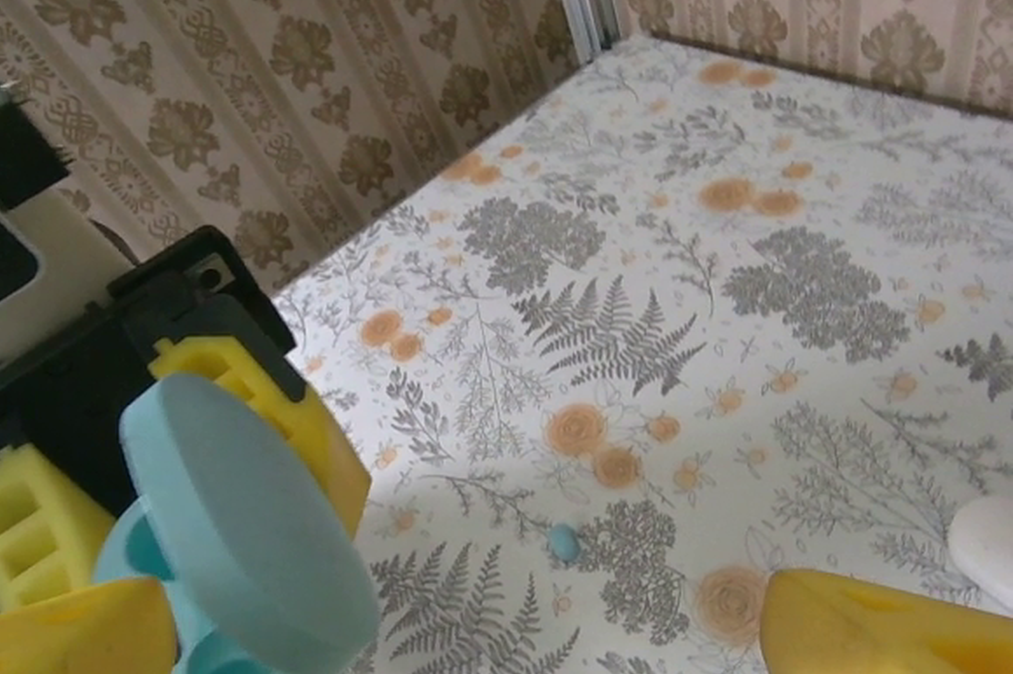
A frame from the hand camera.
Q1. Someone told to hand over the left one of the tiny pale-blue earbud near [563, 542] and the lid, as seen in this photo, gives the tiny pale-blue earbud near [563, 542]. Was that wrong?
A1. yes

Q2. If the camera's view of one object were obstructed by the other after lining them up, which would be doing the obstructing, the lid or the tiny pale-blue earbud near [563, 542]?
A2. the lid

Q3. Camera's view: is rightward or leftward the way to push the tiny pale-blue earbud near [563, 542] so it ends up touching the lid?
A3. leftward

